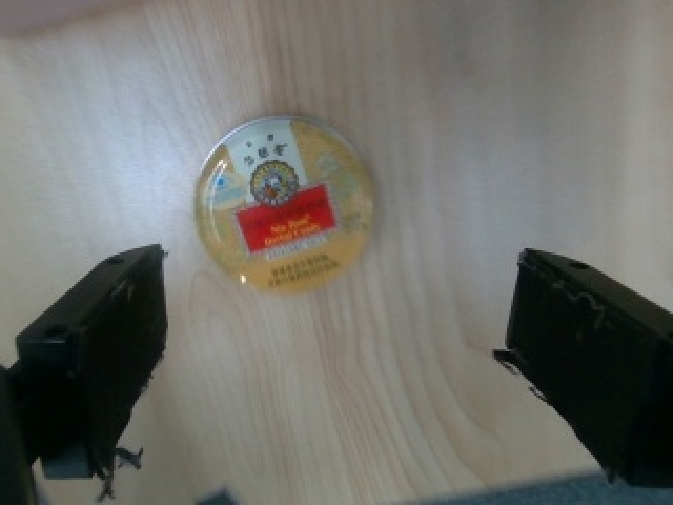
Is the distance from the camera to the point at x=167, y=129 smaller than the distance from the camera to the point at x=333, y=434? Yes.
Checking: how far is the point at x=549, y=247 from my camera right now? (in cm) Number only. 22.1
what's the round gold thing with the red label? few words A tin of herbal candy
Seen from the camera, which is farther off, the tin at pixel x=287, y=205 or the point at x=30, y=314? point at x=30, y=314
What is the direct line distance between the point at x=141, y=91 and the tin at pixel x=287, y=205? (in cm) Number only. 7.4
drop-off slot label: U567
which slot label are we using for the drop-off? The drop-off slot label is U567.
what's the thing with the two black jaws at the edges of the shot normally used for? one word Gripping
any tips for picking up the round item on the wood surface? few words Grip gently by its sides, keep level
